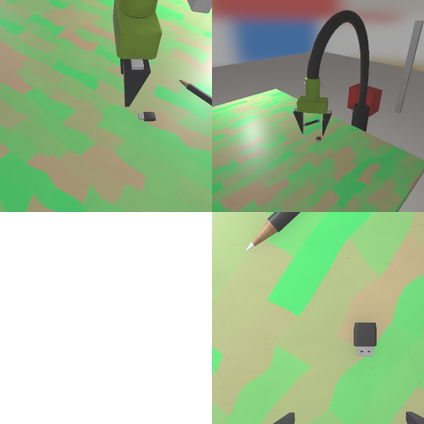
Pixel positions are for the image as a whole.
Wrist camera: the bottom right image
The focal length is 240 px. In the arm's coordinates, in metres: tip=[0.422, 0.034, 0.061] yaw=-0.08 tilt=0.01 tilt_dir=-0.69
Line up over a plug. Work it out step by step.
Plug: pixel (364, 338)
Spot straight below the gripper: (345, 387)
Offset right in the picture ≈ 0.016 m
Offset up in the picture ≈ 0.046 m
Picture right, in the arm's axes = (cos(yaw), sin(yaw)) = (cos(-0.08), sin(-0.08)) = (0.997, -0.080)
Picture up, in the arm's axes = (-sin(yaw), cos(yaw)) = (0.080, 0.997)
Move = offset right × picture right + offset up × picture up = 0.016 × (0.997, -0.080) + 0.046 × (0.080, 0.997) = (0.020, 0.045) m
New position = tip + move = (0.422, 0.034) + (0.020, 0.045) = (0.442, 0.079) m
Length of the move = √(0.020² + 0.045²) = 0.049 m
Lined up before the move (within 0.02 m)? 0.049 ≥ 0.02, so no
